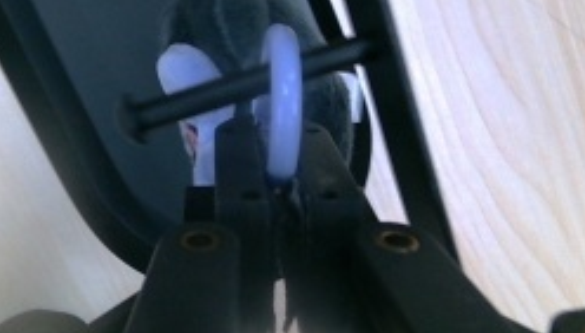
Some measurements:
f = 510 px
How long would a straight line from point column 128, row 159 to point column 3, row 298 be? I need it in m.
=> Roughly 0.121 meters
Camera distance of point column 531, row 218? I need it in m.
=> Roughly 0.304 meters
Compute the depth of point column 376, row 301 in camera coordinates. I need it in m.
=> Roughly 0.069 meters
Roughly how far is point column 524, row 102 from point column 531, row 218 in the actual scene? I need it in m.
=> Roughly 0.066 meters
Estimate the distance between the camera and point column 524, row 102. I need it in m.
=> Roughly 0.282 meters
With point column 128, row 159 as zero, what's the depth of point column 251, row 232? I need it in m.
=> Roughly -0.190 meters
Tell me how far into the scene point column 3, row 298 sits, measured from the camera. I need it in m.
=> Roughly 0.292 meters
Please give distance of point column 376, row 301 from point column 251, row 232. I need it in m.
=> Roughly 0.021 meters
